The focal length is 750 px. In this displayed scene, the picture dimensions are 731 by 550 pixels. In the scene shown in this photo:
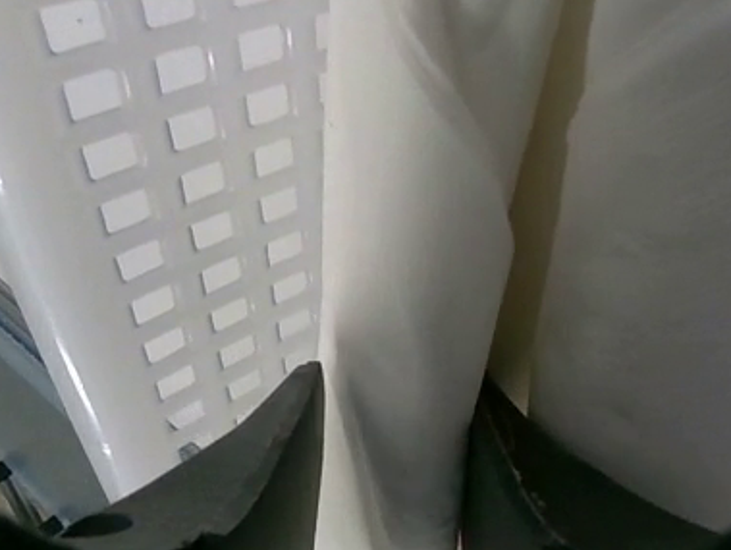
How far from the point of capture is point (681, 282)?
8.4cm

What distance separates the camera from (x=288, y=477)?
9.5 centimetres

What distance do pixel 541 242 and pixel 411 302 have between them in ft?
0.062

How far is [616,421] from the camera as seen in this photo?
0.326 feet

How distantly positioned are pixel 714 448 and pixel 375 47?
0.065 meters

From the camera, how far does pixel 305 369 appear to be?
0.449ft

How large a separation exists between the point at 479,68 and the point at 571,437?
0.177 feet

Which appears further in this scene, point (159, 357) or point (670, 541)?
point (159, 357)

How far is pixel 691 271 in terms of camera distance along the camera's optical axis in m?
0.083

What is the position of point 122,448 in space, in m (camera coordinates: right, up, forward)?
(-0.050, -0.036, 0.156)

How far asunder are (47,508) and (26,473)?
5.9 cm

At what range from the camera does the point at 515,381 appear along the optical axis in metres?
0.117

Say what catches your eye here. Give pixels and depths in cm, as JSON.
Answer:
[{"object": "paper napkin", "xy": [411, 110], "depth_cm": 8.7}]

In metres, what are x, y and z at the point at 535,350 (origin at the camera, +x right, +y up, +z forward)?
(0.025, -0.011, 0.109)

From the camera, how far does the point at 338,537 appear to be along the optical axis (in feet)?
0.453

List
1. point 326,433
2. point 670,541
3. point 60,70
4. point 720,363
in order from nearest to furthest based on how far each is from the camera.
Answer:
point 670,541
point 720,363
point 60,70
point 326,433

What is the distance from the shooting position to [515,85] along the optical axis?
8.6 centimetres

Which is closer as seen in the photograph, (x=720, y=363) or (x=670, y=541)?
(x=670, y=541)
